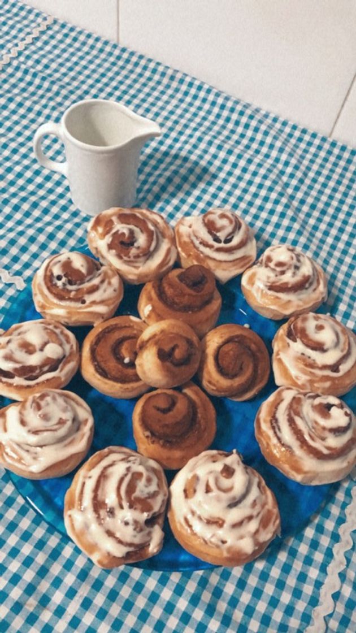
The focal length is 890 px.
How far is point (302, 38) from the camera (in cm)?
82.0
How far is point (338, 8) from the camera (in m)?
0.785
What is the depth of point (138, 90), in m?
0.907
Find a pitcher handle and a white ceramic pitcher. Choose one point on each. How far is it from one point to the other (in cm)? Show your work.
Pitcher handle: pixel (39, 151), depth ≈ 76.7 cm
White ceramic pitcher: pixel (98, 152), depth ≈ 71.2 cm
Gap across the image ≈ 5.7 cm
Depth gap = 76.7 - 71.2 = 5.5 cm
Distance = √(gap across the image² + depth gap²) = √(5.7² + 5.5²) = 7.9 cm
